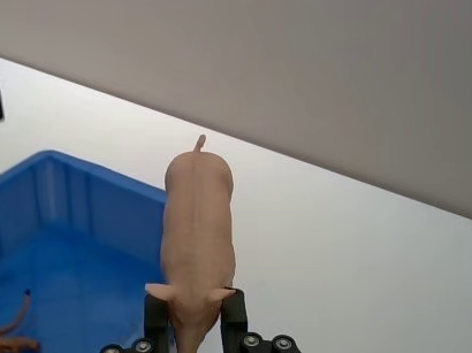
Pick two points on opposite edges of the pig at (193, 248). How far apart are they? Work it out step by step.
Actual size: about 2.8 cm
Edges: (162, 243), (234, 256)
Size in the image = sqrt((234 - 162)^2 + (256 - 243)^2) = 73 px
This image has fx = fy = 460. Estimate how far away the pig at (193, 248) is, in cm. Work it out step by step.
Depth = focal length * actual size / size in the image = 460 * 2.8 / 73 = 17.6 cm
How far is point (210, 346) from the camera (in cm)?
32.9
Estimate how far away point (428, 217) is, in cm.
48.9
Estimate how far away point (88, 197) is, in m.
0.388
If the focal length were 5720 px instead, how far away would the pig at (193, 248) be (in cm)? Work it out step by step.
Depth = focal length * actual size / size in the image = 5720 * 2.8 / 73 = 219.4 cm
